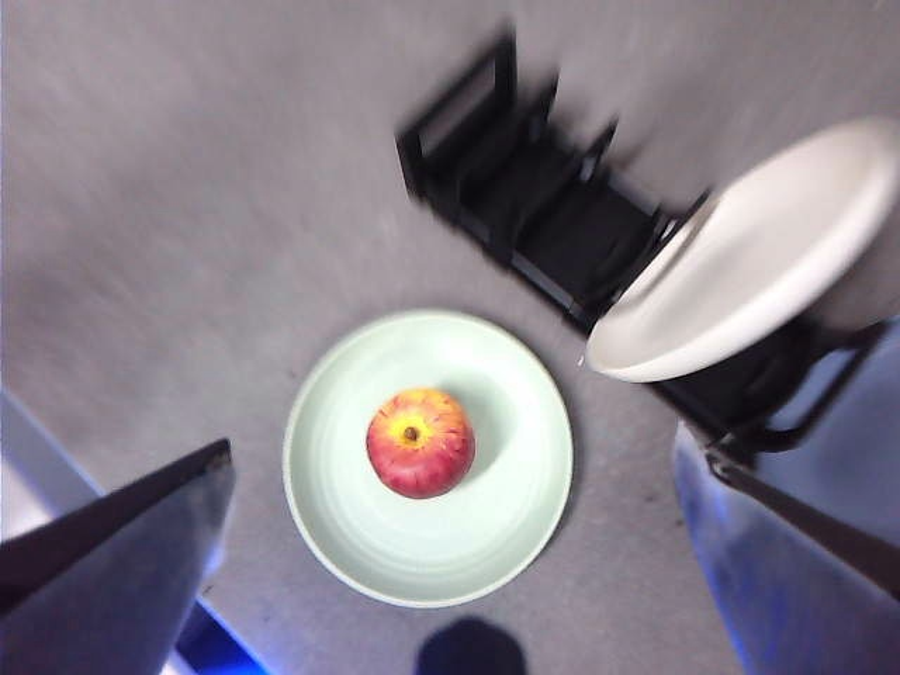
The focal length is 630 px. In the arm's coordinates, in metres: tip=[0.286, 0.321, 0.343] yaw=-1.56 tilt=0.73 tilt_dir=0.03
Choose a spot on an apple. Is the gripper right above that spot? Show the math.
Apple: at (418, 442)
Going straight down, the gripper lands at: (460, 539)
Offset right in the picture ≈ -0.026 m
Offset up in the picture ≈ 0.053 m
Picture right, in the arm's axes = (cos(yaw), sin(yaw)) = (cos(-1.56), sin(-1.56)) = (0.011, -1.000)
Picture up, in the arm's axes = (-sin(yaw), cos(yaw)) = (1.000, 0.011)
Move = offset right × picture right + offset up × picture up = -0.026 × (0.011, -1.000) + 0.053 × (1.000, 0.011) = (0.053, 0.027) m
Goal = tip + move = (0.286, 0.321) + (0.053, 0.027) = (0.339, 0.348) m
Length of the move = √(0.053² + 0.027²) = 0.059 m
Lined up (within 0.02 m)? 0.059 ≥ 0.02, so no
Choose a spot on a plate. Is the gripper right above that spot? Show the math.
Plate: at (494, 371)
Going straight down, the gripper lands at: (460, 539)
Offset right in the picture ≈ 0.023 m
Offset up in the picture ≈ 0.117 m
Picture right, in the arm's axes = (cos(yaw), sin(yaw)) = (cos(-1.56), sin(-1.56)) = (0.011, -1.000)
Picture up, in the arm's axes = (-sin(yaw), cos(yaw)) = (1.000, 0.011)
Move = offset right × picture right + offset up × picture up = 0.023 × (0.011, -1.000) + 0.117 × (1.000, 0.011) = (0.117, -0.022) m
Goal = tip + move = (0.286, 0.321) + (0.117, -0.022) = (0.403, 0.299) m
Length of the move = √(0.117² + (-0.022)²) = 0.119 m
Lined up (within 0.02 m)? 0.119 ≥ 0.02, so no
